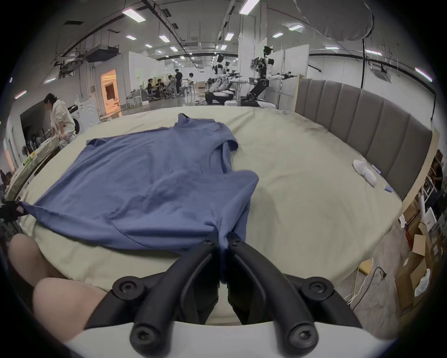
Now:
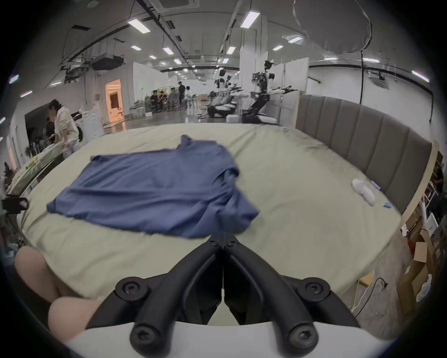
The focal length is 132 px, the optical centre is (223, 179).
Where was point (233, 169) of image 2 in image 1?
[232, 140]
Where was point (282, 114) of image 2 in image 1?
[281, 100]
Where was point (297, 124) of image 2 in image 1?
[297, 108]
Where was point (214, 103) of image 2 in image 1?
[212, 90]
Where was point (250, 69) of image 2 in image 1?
[249, 55]
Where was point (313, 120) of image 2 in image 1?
[312, 104]
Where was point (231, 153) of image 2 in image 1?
[230, 129]
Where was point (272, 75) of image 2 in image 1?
[272, 61]
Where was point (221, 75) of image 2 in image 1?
[219, 61]
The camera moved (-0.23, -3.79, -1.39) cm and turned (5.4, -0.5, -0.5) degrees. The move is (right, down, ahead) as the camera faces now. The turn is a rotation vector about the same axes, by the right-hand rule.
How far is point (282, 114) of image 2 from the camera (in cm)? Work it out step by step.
Same point in image 1: (281, 100)
Lens distortion: too large to triangulate
Depth ≈ 295.3 cm
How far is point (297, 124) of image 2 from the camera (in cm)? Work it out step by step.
Same point in image 1: (297, 108)
Lens distortion: too large to triangulate
Depth ≈ 102.8 cm
